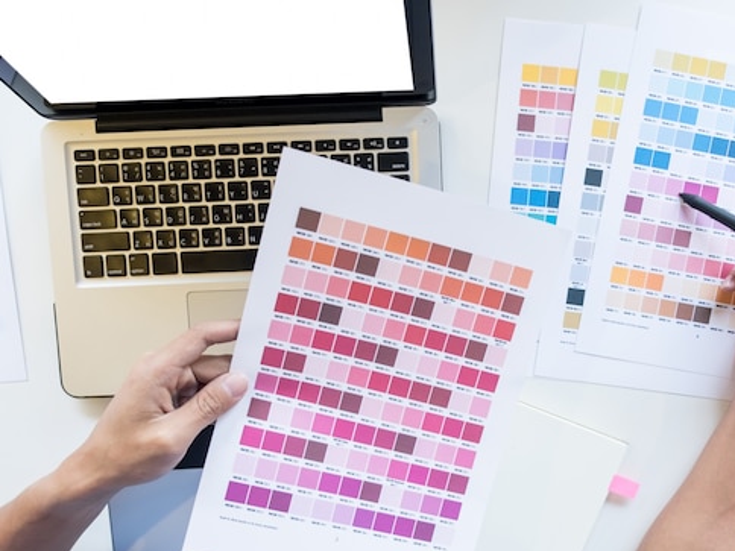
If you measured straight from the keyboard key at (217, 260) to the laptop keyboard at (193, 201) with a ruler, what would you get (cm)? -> 5.2
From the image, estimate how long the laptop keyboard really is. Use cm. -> 27.3
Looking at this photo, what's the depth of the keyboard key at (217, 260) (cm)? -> 98.2
